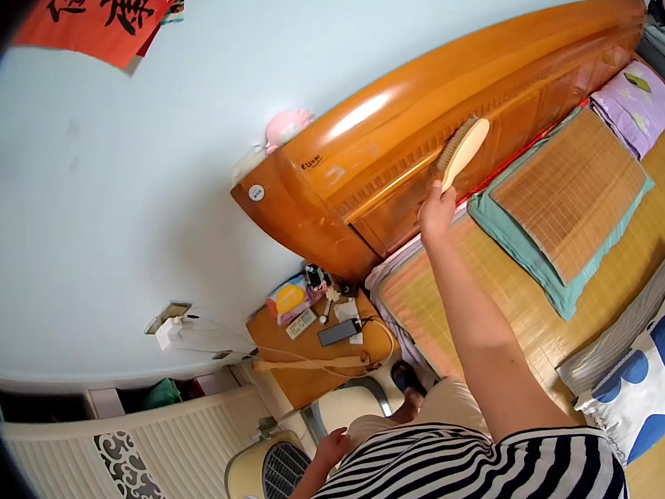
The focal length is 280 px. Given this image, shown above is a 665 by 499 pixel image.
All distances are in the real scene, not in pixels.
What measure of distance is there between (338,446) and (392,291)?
0.44 metres

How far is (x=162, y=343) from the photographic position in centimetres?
61.3

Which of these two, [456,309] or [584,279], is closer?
[456,309]

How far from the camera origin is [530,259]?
61.4 cm

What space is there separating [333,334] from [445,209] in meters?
0.54

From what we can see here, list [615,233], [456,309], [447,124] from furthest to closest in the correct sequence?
[615,233]
[447,124]
[456,309]

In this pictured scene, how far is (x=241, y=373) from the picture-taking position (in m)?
1.36

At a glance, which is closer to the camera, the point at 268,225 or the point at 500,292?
the point at 268,225

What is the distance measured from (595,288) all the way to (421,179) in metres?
0.67

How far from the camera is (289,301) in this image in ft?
2.84

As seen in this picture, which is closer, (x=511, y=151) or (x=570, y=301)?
(x=570, y=301)

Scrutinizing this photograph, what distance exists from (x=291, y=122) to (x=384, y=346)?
67.1cm

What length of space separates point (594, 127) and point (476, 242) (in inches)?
24.97

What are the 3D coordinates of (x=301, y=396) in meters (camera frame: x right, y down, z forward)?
(-0.124, 0.503, 0.858)

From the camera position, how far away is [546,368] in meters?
0.57

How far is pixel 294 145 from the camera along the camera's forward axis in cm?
39.3

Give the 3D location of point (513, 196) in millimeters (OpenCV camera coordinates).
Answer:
(484, -149, 624)

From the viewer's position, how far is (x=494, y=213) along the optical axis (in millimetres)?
658

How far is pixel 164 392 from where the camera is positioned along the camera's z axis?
894 mm

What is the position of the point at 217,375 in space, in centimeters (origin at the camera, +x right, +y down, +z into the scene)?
(-64.0, 66.0, 128.3)

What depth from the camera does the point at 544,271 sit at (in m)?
0.59

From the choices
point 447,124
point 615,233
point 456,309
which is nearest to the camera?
point 456,309

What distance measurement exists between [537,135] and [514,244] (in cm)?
38.7
